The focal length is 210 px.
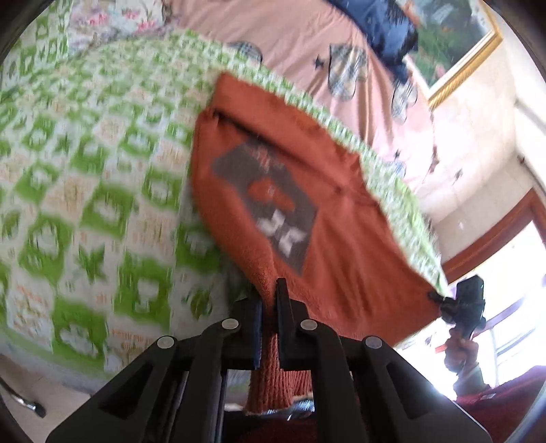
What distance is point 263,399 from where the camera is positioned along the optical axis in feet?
0.255

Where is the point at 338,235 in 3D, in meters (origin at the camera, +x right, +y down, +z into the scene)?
(0.098, 0.009, 0.285)

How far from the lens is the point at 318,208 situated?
0.299 metres

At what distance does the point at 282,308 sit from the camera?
0.087m

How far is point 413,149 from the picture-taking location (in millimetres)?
781

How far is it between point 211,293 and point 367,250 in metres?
0.267

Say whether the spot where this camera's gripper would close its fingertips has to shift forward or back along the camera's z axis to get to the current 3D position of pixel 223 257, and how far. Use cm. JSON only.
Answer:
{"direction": "forward", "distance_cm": 4.0}

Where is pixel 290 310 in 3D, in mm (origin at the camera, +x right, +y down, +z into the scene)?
(10, 35, 86)

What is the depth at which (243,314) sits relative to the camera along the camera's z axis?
0.083 metres

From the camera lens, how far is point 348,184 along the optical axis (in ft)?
1.501

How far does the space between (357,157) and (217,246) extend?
0.570 m

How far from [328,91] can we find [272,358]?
2.356 ft

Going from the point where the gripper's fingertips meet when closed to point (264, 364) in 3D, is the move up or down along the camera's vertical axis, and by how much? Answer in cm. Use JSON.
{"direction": "down", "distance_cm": 3.3}

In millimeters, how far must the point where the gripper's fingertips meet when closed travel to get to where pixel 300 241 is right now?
105

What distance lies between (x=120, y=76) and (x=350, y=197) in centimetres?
49.2

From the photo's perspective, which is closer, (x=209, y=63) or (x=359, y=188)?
(x=209, y=63)

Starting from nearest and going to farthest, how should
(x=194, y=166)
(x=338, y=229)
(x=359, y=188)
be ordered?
(x=194, y=166) → (x=338, y=229) → (x=359, y=188)

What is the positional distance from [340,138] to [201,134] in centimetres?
55.1

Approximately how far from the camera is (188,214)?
0.172 meters

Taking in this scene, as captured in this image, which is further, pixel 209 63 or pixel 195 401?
pixel 209 63

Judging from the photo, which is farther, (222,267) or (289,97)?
(289,97)

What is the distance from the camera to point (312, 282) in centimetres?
20.2

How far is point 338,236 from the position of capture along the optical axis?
0.934ft

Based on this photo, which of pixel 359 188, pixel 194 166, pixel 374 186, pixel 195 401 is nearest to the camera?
pixel 195 401

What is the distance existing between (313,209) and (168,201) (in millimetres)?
193

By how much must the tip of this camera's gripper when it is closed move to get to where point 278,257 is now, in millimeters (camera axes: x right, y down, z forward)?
(10, -8, 63)

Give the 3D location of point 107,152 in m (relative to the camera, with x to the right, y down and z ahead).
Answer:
(-0.147, -0.070, 0.142)
